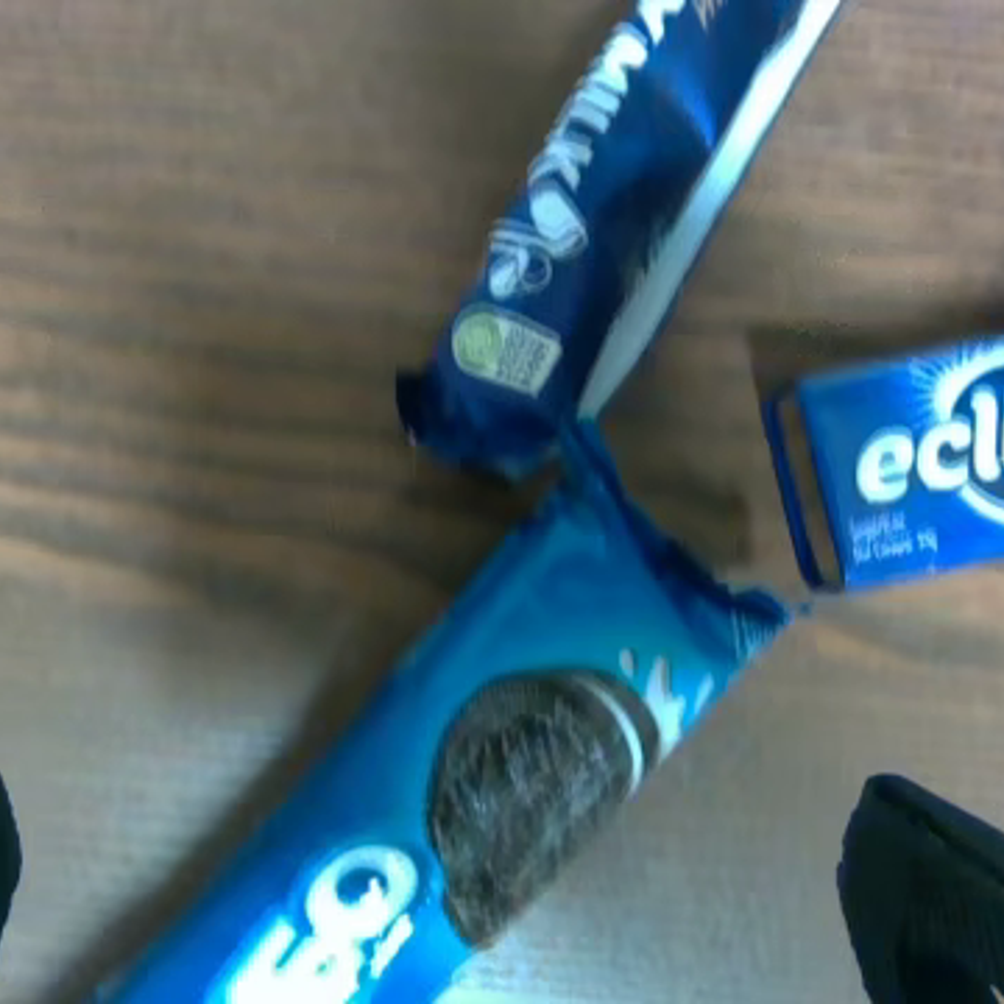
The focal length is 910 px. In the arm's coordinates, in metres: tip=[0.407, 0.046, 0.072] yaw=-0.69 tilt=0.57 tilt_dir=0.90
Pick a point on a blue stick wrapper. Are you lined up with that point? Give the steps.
Blue stick wrapper: at (679, 96)
Spot straight below the gripper: (420, 758)
Error right in the picture ≈ 0.046 m
Error up in the picture ≈ 0.114 m
Picture right, in the arm's axes = (cos(yaw), sin(yaw)) = (cos(-0.69), sin(-0.69)) = (0.771, -0.637)
Picture up, in the arm's axes = (-sin(yaw), cos(yaw)) = (0.637, 0.771)
Move = error right · picture right + error up · picture up = 0.046 · (0.771, -0.637) + 0.114 · (0.637, 0.771) = (0.108, 0.059) m
New position = tip + move = (0.407, 0.046) + (0.108, 0.059) = (0.515, 0.105) m
Length of the move = √(0.108² + 0.059²) = 0.123 m
Lined up (within 0.02 m)? 0.123 ≥ 0.02, so no
